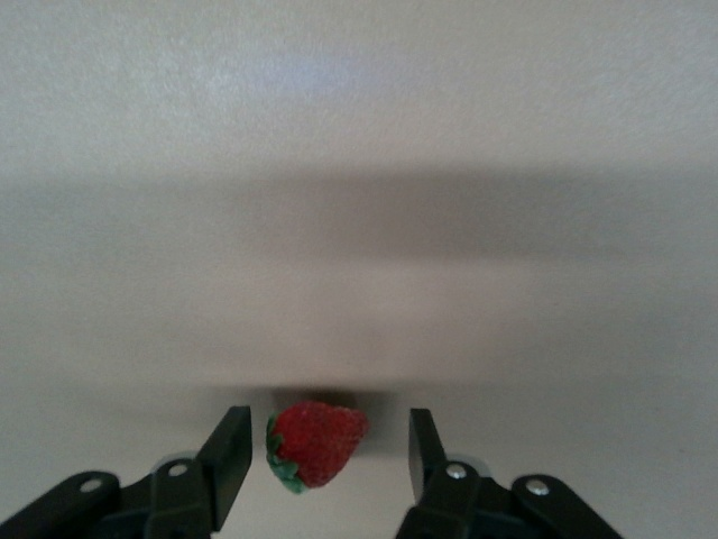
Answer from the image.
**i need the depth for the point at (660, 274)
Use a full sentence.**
The camera's distance to the point at (660, 274) comes out to 15.2 cm.

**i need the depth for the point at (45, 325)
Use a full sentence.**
The camera's distance to the point at (45, 325) comes out to 16.2 cm.

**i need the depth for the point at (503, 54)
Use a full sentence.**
The camera's distance to the point at (503, 54) comes out to 13.3 cm.

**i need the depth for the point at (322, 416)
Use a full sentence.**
The camera's distance to the point at (322, 416) comes out to 15.4 cm.

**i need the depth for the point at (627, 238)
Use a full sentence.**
The camera's distance to the point at (627, 238) comes out to 14.8 cm.

